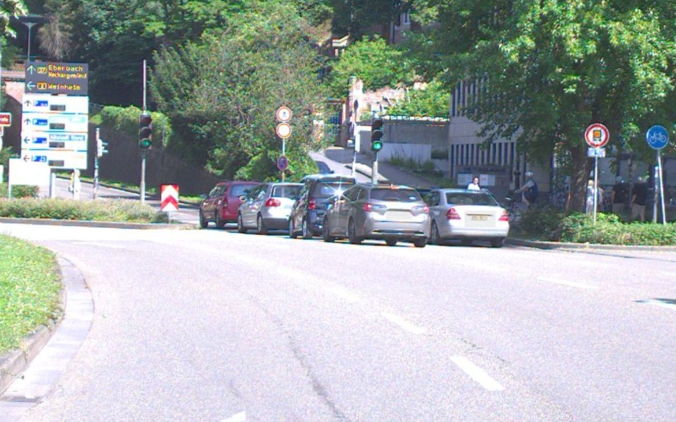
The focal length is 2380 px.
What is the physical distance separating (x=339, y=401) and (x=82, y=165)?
202ft

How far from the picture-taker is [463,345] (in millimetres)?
21168

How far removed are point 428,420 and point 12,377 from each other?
317 centimetres

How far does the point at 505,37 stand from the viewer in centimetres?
6519

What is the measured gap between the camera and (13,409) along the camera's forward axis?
15.7 m

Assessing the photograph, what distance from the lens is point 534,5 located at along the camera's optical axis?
5888 cm

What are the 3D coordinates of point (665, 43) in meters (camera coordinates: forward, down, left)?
(57.53, -4.05, -7.95)

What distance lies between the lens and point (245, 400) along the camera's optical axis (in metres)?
16.3

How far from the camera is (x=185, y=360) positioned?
1949 centimetres

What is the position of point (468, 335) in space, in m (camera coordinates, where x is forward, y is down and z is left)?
(22.43, 1.17, -1.23)

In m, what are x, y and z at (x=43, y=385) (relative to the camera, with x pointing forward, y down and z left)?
(17.49, 1.28, 2.17)

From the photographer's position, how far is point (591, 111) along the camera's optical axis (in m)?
60.7

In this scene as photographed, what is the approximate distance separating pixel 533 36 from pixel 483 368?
1633 inches

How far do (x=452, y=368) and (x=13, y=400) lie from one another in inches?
162

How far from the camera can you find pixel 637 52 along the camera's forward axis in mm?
60152

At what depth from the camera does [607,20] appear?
57.9 metres
